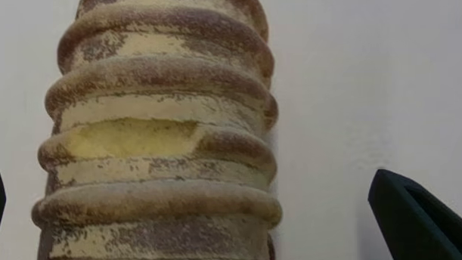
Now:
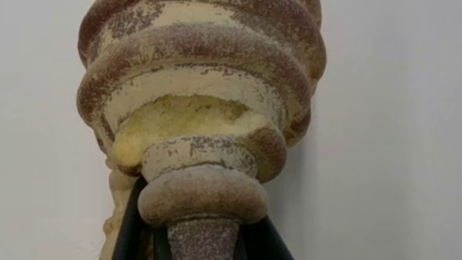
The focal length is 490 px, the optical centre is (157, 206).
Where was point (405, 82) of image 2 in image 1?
[348, 148]
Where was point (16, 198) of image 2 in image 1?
out of view
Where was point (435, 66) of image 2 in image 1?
[378, 133]
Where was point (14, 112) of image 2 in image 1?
out of view
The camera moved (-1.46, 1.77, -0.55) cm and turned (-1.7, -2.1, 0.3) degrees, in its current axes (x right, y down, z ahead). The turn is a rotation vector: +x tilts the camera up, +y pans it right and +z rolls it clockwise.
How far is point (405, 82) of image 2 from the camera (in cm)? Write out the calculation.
In image 1: (348, 148)
Lens distortion: small
With the camera's turn undone = (348, 148) rotated by (1.7, 2.1, -0.3) degrees = (369, 131)
Shift in y = 131 - 82 = 49 px
Pixels from centre = 131 - 206 = -75 px
Depth = (focal length * move down - pixels from centre * move ahead) / shift = (490 * 1.77 - (-75) * (-0.55)) / 49 = (867.3 - 41.25) / 49 = 826.05 / 49 = 16.9 cm
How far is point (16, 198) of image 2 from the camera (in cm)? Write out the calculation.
In image 1: out of view, so can't triangulate
Depth by eye ~ 18.0 cm
